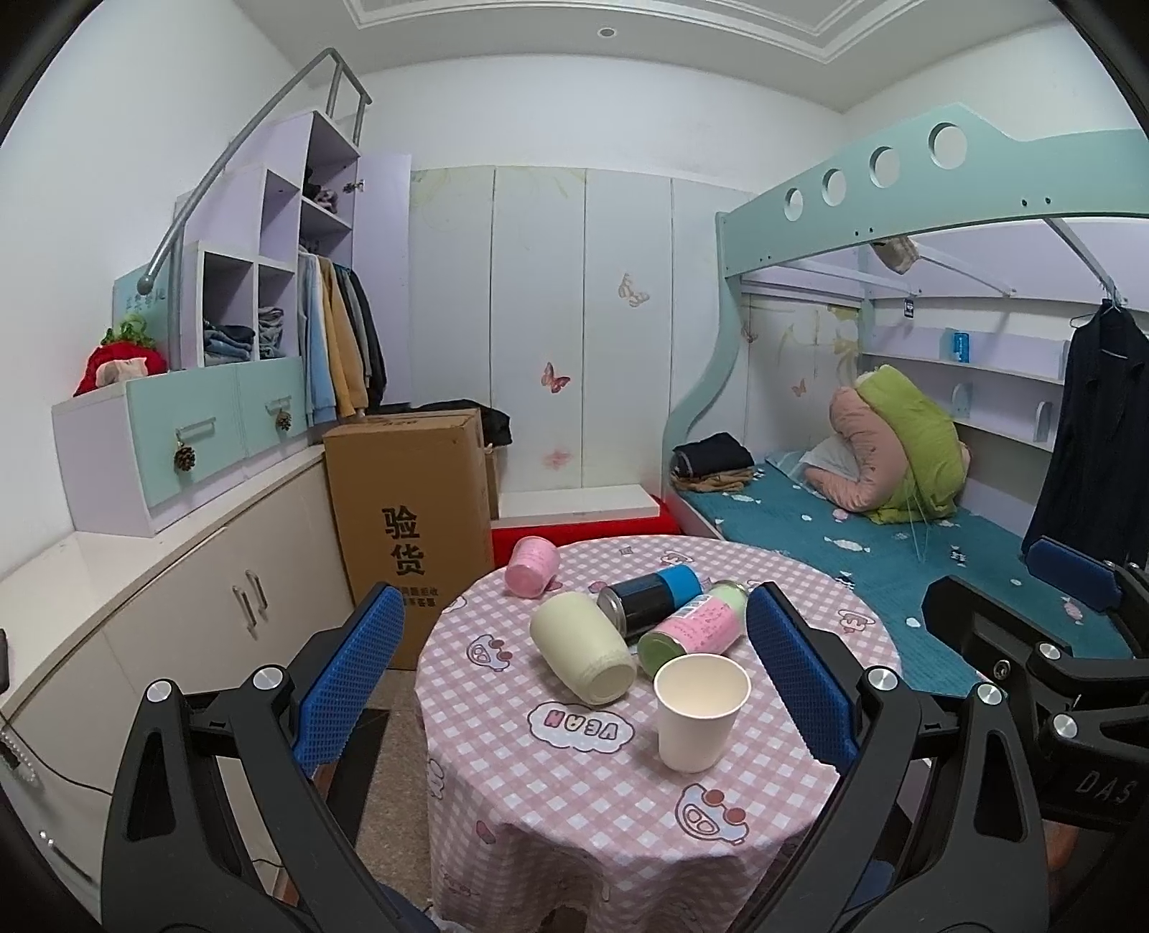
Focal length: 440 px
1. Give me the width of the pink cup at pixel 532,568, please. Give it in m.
0.063 metres.
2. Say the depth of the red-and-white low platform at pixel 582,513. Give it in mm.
1688 millimetres.
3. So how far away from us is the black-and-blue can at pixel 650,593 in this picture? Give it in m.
0.471 metres.
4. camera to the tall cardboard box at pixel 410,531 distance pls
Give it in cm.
119.7 centimetres.
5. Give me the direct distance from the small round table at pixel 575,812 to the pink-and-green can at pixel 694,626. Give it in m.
0.207 metres.
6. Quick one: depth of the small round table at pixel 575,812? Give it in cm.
25.5 centimetres.
